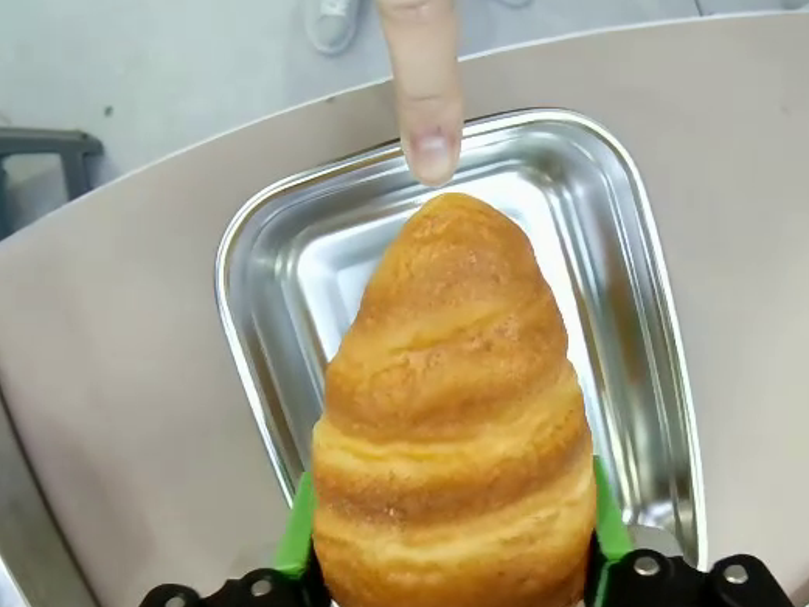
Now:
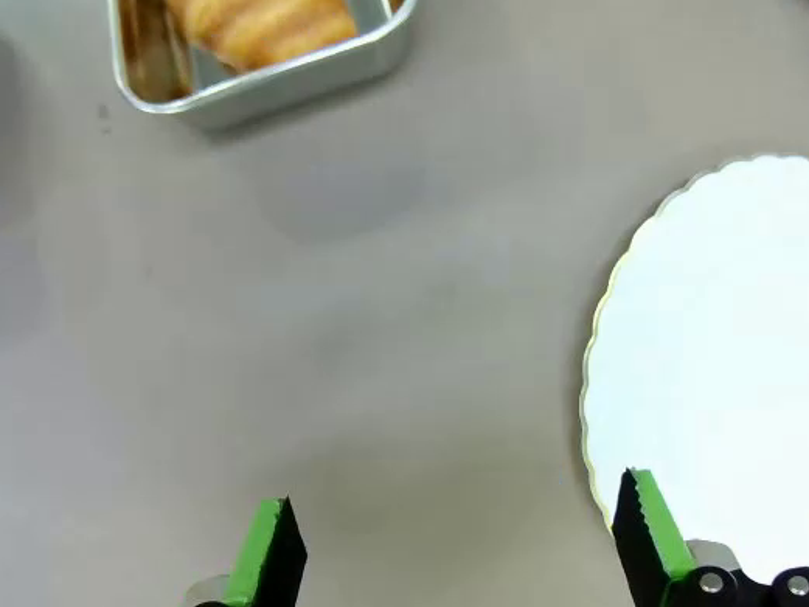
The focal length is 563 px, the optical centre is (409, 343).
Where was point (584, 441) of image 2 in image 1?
out of view
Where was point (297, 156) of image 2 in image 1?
out of view
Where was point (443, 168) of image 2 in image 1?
out of view
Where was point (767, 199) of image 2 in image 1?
out of view
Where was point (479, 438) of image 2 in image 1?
out of view
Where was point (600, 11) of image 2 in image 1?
[801, 439]
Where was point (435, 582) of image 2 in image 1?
out of view
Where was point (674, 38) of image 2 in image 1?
out of view
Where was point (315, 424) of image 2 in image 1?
out of view
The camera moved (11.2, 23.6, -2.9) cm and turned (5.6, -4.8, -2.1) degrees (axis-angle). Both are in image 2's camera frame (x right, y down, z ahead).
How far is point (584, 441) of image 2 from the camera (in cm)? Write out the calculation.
Same point in image 1: out of view, so can't triangulate
Depth by eye ≈ 23.3 cm
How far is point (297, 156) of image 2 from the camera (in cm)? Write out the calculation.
Same point in image 1: out of view, so can't triangulate
Depth by eye ≈ 24.4 cm
